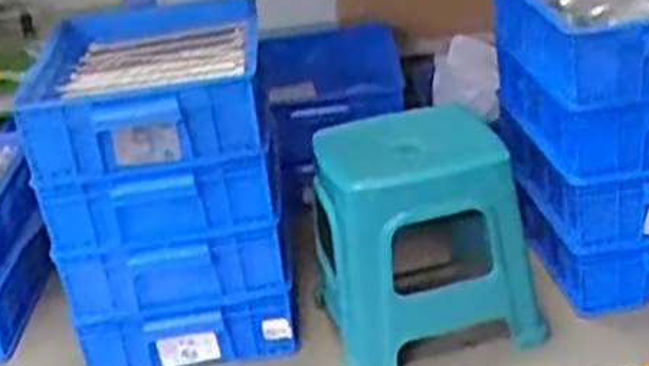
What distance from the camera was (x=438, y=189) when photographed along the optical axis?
130.6 cm

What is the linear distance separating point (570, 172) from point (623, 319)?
23.8 centimetres

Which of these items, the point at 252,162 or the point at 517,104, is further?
the point at 517,104

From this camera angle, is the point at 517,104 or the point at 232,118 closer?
the point at 232,118

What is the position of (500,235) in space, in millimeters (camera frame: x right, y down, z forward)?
(214, 64, 1307)

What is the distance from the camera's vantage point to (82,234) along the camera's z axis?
4.333 feet

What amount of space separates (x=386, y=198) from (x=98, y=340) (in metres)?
0.41

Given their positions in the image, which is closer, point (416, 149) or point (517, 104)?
point (416, 149)

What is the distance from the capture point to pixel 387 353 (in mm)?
1333

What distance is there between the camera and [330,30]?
70.64 inches

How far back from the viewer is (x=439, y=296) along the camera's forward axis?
1328 millimetres

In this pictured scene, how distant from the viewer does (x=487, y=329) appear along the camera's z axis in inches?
53.16

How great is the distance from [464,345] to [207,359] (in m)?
0.33

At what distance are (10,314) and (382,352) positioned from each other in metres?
0.51

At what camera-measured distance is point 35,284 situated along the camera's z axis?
59.16 inches

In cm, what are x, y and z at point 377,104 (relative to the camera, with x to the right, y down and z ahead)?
(8.0, -11.8, 163.3)

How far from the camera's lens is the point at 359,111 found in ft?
5.19

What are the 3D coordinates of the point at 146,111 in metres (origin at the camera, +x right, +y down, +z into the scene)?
(-0.201, -0.080, 1.236)

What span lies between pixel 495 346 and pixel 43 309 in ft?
1.95

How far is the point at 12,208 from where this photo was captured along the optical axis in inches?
59.89

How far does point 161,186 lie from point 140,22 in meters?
0.27
